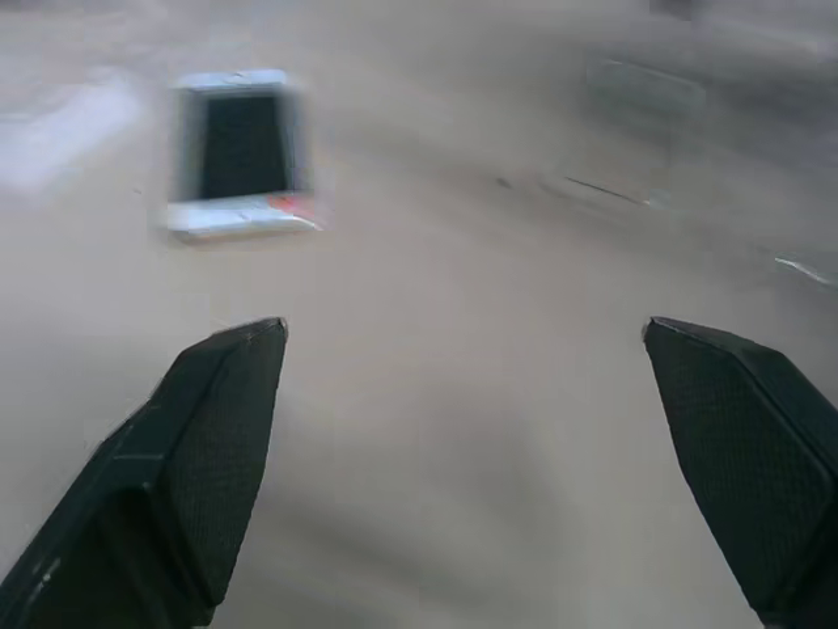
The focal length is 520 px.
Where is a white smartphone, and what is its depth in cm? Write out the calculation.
Position in the image: (240, 156)
Edge pixels: (176, 158), (303, 147)
Span in the image = √((303 − 176)² + (158 − 147)²) = 127 px
True span ≈ 5.6 cm
Depth = focal length × true span ÷ span in the image = 520 × 5.6 ÷ 127 = 22.9 cm
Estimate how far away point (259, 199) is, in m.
0.213
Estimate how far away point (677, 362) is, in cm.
9.0
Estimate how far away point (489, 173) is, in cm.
23.6
